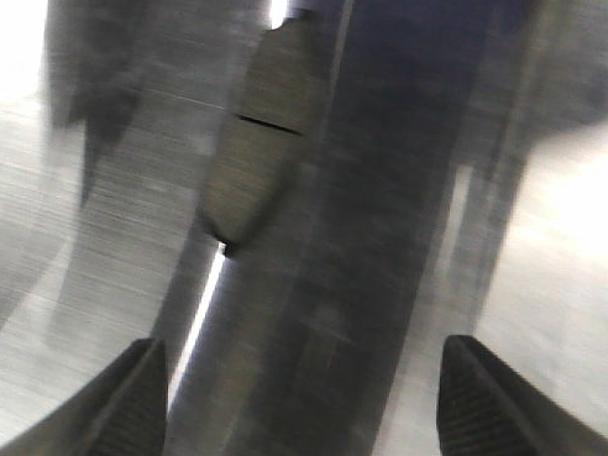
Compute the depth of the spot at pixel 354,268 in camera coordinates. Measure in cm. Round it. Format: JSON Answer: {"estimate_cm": 27}
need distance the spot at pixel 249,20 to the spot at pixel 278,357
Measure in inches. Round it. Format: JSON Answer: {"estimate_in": 6}
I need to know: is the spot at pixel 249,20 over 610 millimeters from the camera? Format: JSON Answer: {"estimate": false}
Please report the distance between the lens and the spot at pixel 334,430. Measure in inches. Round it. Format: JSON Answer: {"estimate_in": 10}
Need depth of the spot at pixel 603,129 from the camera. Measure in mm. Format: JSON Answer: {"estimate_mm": 255}
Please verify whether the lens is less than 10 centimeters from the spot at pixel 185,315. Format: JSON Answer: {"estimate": false}
